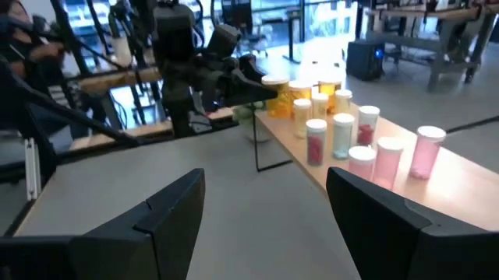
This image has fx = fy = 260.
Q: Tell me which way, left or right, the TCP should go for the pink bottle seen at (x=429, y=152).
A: Right.
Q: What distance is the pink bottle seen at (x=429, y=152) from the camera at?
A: About 30.6 cm.
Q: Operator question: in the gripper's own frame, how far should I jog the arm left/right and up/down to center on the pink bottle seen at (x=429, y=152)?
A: Right: 20.8 cm, then down: 6.7 cm.
